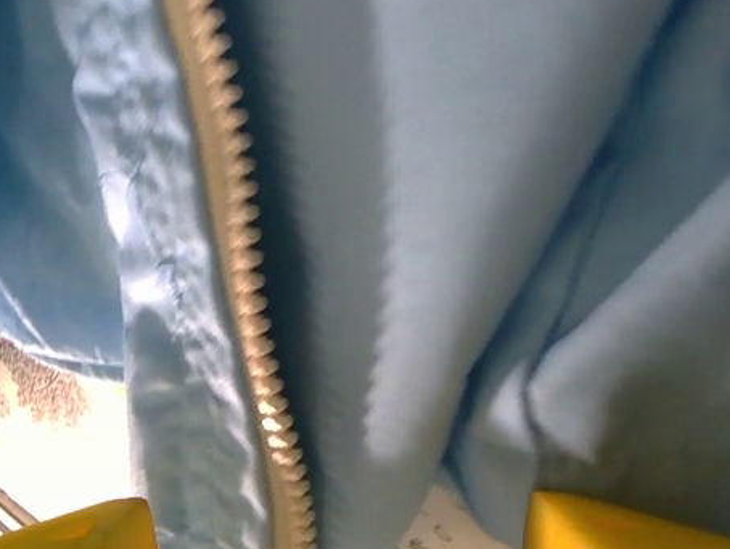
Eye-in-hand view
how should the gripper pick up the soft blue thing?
pinch a fold of the cloth gently
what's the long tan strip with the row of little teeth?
one side of a zipper
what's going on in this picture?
a close-up of light blue fabric with an open tan zipper running down it, with yellow gripper tips at the bottom corners.
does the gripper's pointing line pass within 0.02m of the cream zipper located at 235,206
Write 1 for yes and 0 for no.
0
